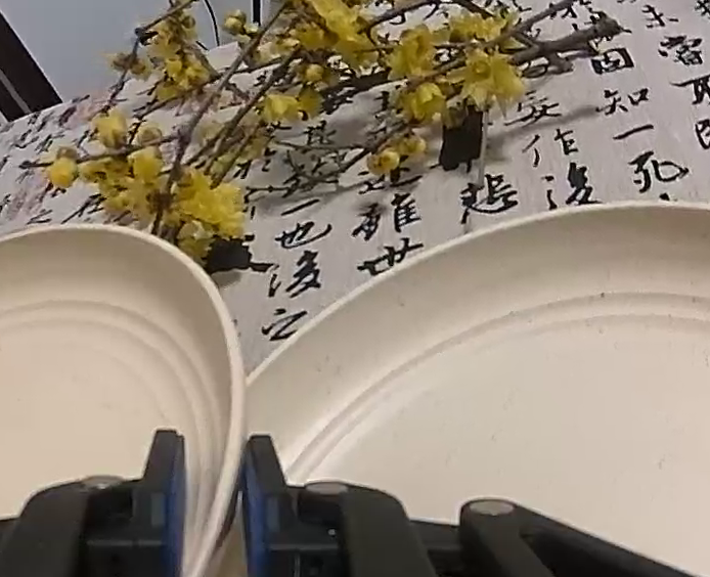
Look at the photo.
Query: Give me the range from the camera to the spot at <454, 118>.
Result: 30.1cm
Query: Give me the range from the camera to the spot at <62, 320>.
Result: 20.9cm
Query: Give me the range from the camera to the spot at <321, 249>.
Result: 27.7cm
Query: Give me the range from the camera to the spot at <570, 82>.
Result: 30.3cm
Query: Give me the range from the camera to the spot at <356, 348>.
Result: 20.2cm
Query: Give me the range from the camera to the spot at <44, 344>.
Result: 20.7cm
